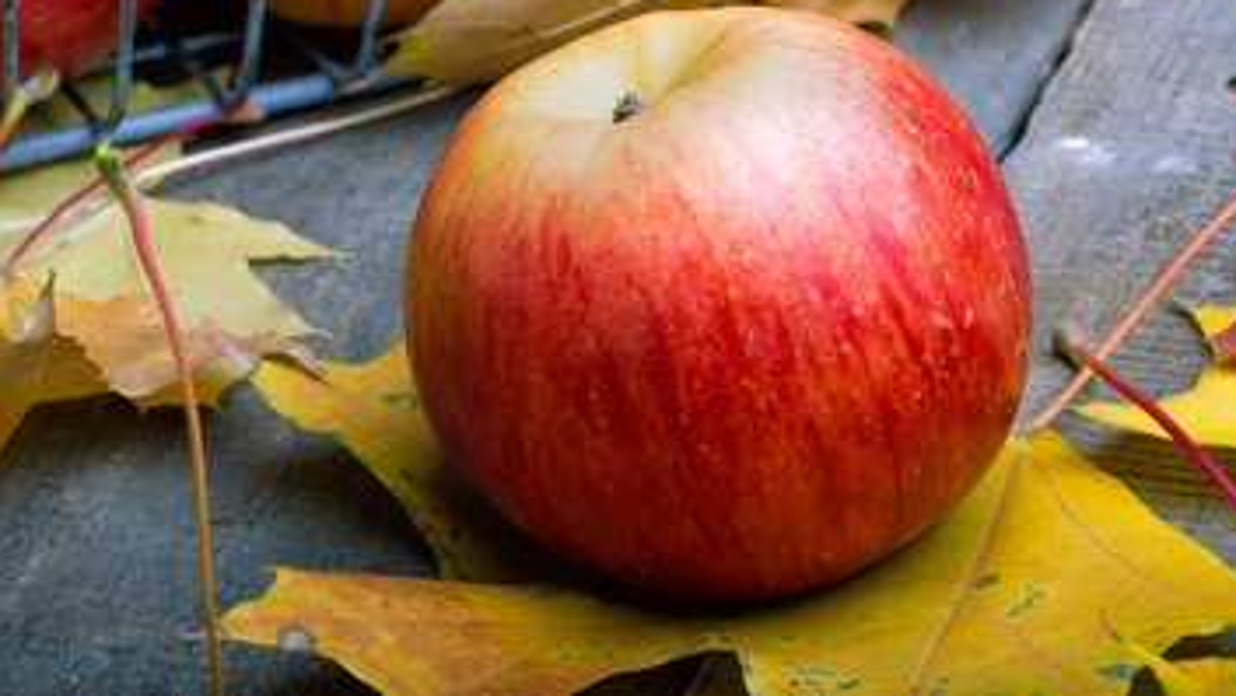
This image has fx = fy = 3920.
How wide must the gripper open to fit around the apple at (x=719, y=302)?
=> My estimate is 7.7cm.
